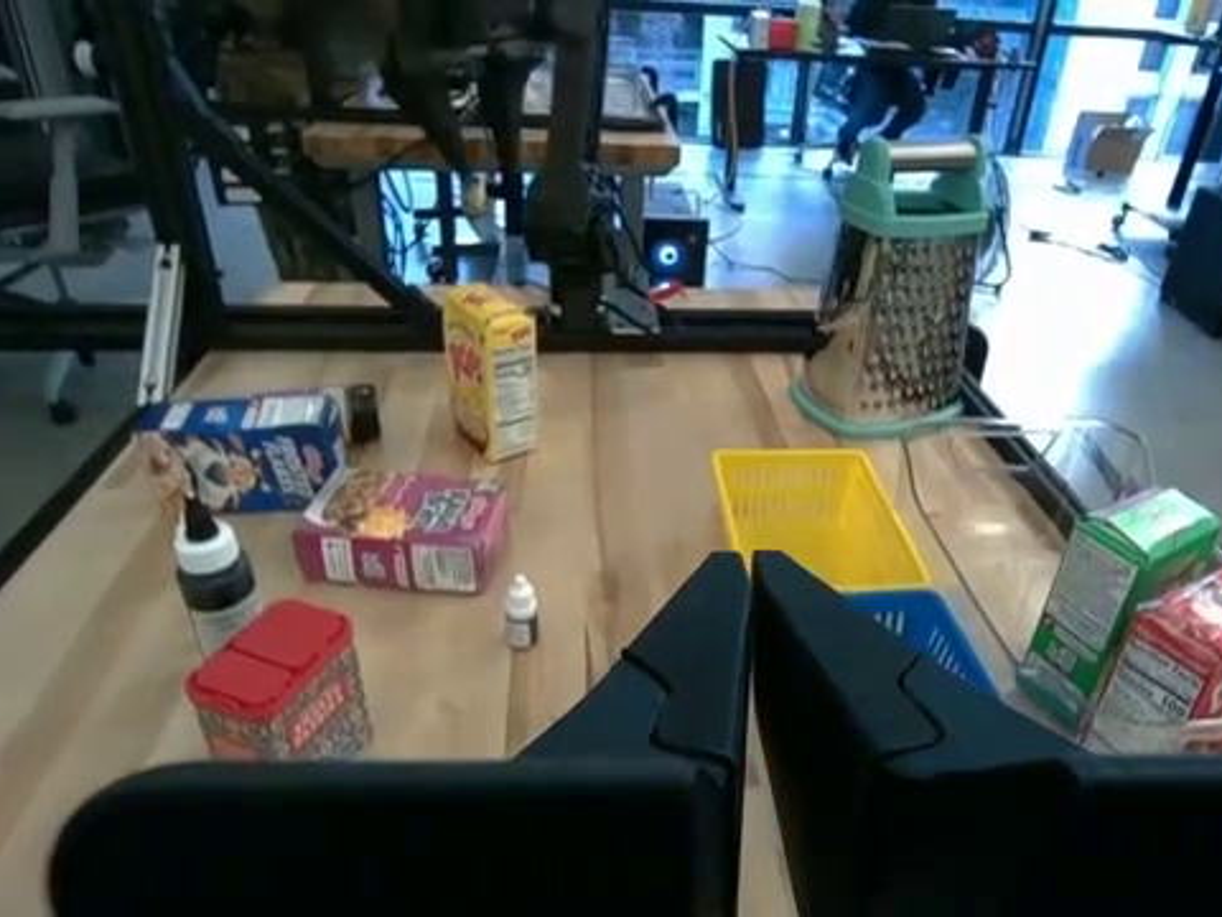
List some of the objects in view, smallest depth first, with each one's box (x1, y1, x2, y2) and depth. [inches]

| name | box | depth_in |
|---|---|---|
| red spice container | [186, 599, 372, 762] | 14.2 |
| green tea box | [1018, 489, 1219, 731] | 16.0 |
| black and white bottle | [173, 497, 260, 657] | 16.4 |
| small white dropper bottle | [504, 573, 537, 650] | 18.9 |
| purple snack box | [293, 469, 507, 594] | 20.3 |
| blue snack box | [137, 392, 346, 512] | 22.1 |
| yellow plastic basket | [713, 448, 929, 591] | 23.9 |
| yellow box | [443, 285, 537, 461] | 23.9 |
| metal box grater | [794, 140, 988, 436] | 27.2 |

